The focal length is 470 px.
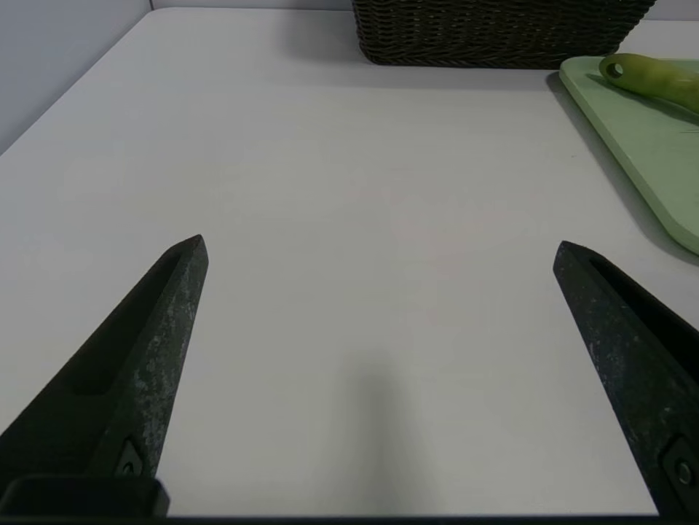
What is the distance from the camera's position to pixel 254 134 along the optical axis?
0.337 meters

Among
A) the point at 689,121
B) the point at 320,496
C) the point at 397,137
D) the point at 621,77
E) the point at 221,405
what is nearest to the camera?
the point at 320,496

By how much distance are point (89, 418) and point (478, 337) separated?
175 mm

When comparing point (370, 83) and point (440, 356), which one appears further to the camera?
point (370, 83)

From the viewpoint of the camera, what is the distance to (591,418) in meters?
0.187

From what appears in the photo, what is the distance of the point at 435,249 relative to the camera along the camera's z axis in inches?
10.02

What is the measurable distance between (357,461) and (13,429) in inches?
5.04

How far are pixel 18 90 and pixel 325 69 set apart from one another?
243 millimetres

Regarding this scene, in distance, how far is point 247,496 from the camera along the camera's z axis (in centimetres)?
16.3

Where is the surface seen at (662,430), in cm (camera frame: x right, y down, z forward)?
(5.4, 2.9, 8.1)

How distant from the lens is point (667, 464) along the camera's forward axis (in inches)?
3.15

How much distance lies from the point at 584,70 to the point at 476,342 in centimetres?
33.2

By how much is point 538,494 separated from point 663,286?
137 mm

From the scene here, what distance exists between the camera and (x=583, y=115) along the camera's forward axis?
36.5 cm

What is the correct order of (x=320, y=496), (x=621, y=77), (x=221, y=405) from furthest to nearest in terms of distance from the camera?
1. (x=621, y=77)
2. (x=221, y=405)
3. (x=320, y=496)

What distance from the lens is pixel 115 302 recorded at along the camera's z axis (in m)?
0.225

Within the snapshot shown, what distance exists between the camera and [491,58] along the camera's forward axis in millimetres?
428

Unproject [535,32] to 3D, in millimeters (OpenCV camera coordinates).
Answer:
(161, -199, 408)

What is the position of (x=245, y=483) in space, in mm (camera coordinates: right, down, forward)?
(-37, 79, 166)

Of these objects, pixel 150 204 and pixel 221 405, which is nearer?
pixel 221 405

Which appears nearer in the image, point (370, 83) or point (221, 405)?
point (221, 405)

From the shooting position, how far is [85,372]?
0.077 metres

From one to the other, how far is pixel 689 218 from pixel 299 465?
0.263 m
